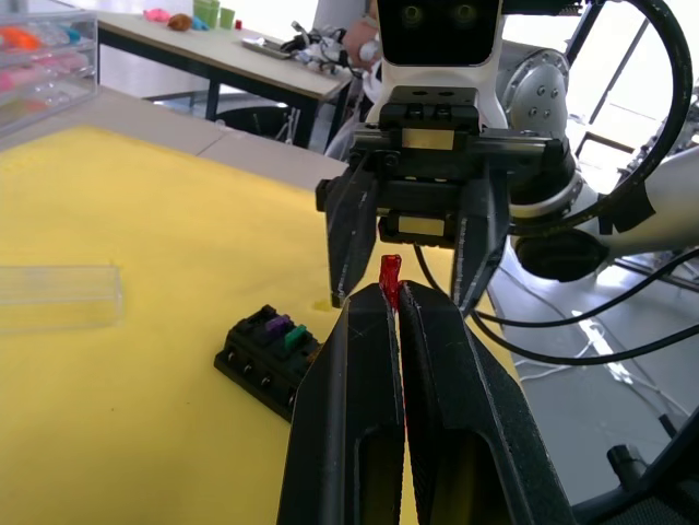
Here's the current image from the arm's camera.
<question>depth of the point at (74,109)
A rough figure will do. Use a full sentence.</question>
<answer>From where the picture was taken, the point at (74,109) is about 61 cm away.</answer>
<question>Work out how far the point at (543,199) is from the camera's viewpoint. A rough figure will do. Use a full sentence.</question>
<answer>Looking through the camera, the point at (543,199) is about 30 cm away.</answer>
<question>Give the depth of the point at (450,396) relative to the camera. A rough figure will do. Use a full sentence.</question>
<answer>Measured from the camera, the point at (450,396) is 6 cm away.</answer>
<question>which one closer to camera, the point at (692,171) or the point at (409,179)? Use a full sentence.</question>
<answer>Of the point at (692,171) and the point at (409,179), the lower depth value goes to the point at (409,179).</answer>
